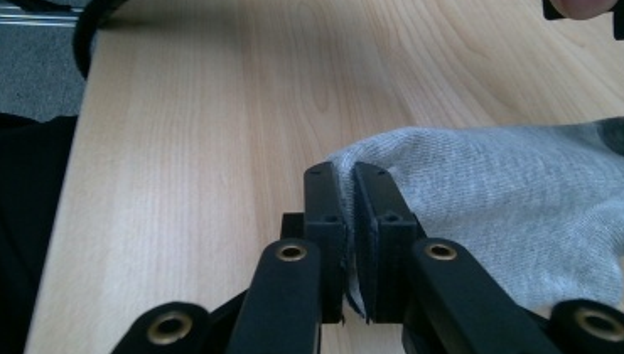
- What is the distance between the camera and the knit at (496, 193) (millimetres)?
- 114 mm
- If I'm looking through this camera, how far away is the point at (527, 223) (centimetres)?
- 12.3 cm
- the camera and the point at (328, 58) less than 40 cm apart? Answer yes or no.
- yes
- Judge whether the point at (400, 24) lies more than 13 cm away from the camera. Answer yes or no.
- yes
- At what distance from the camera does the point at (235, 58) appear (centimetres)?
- 22.3 cm
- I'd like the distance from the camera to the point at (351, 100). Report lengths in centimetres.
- 21.8 cm
